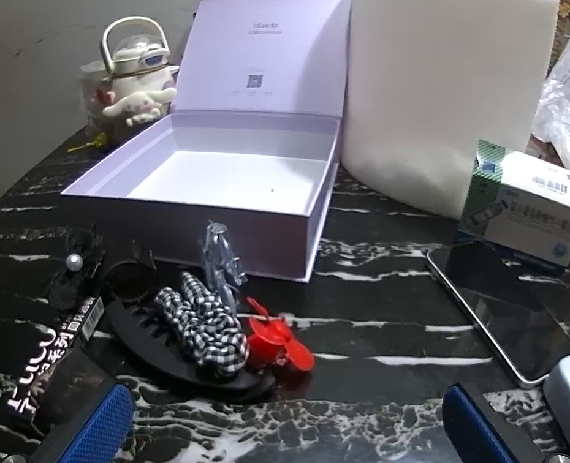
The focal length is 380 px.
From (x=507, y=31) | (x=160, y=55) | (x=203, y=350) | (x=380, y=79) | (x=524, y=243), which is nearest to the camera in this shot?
(x=203, y=350)

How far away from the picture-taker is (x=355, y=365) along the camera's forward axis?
0.718ft

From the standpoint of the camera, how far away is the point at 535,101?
0.259m

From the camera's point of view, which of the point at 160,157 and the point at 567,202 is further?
the point at 160,157

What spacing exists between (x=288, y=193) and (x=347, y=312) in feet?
0.554

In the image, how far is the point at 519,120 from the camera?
10.94 inches

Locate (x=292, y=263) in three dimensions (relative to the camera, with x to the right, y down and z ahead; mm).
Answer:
(6, 23, 276)

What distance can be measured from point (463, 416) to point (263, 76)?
0.441 meters

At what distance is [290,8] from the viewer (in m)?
0.451

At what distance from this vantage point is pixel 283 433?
0.595ft

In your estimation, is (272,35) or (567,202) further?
(272,35)

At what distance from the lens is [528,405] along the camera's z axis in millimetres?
184

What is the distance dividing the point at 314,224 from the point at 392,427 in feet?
0.511

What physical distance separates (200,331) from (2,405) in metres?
0.154

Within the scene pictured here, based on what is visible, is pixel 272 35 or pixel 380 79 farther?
pixel 272 35

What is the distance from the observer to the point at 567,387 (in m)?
0.164

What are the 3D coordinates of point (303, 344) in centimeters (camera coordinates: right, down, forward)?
(1.2, 7.2, 23.4)

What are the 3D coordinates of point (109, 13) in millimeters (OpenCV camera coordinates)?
(-350, -450, 613)

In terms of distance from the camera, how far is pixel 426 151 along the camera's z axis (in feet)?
1.150

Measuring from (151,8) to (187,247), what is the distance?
586mm

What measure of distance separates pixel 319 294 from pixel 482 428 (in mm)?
199

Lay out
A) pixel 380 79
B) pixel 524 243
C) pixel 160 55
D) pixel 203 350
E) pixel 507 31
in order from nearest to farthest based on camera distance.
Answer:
1. pixel 203 350
2. pixel 507 31
3. pixel 524 243
4. pixel 380 79
5. pixel 160 55

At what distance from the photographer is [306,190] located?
0.396 meters
